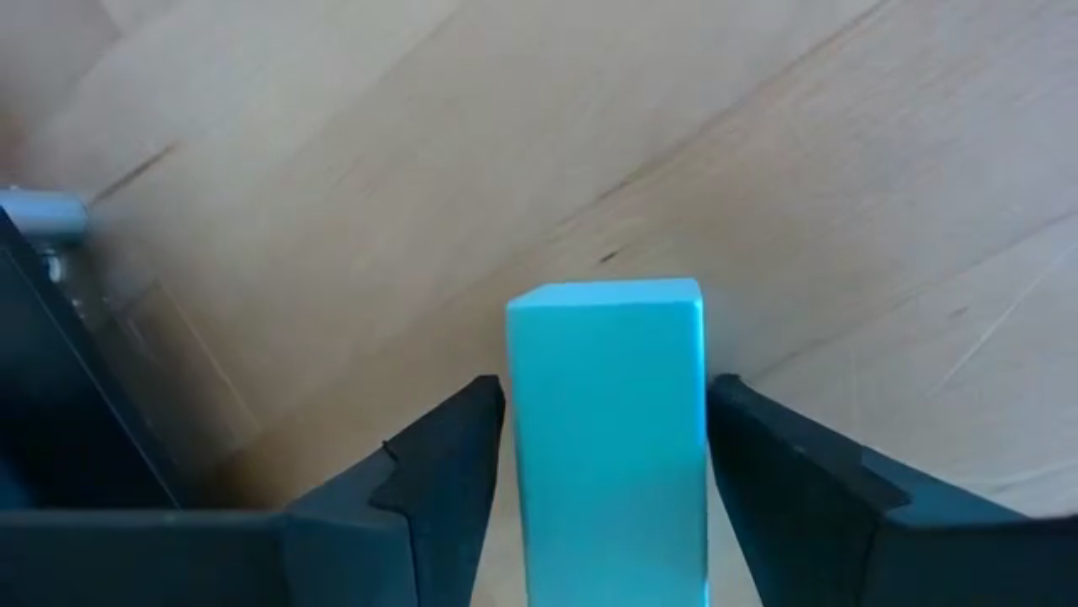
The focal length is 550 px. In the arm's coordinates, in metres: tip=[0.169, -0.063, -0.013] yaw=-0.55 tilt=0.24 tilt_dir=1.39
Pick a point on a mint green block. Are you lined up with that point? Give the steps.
Mint green block: pixel (608, 429)
Spot straight below the gripper: (593, 405)
Gap right in the picture ~ 0.003 m
Gap up in the picture ~ 0.003 m
Picture right, in the arm's axes = (cos(yaw), sin(yaw)) = (cos(-0.55), sin(-0.55)) = (0.853, -0.523)
Picture up, in the arm's axes = (-sin(yaw), cos(yaw)) = (0.523, 0.853)
Move = gap right * picture right + gap up * picture up = 0.003 * (0.853, -0.523) + 0.003 * (0.523, 0.853) = (0.004, 0.001) m
Goal = tip + move = (0.169, -0.063) + (0.004, 0.001) = (0.173, -0.062) m
Length of the move = sqrt(0.004**2 + 0.001**2) = 0.004 m
Lined up (within 0.02 m)? 0.004 < 0.02, so yes
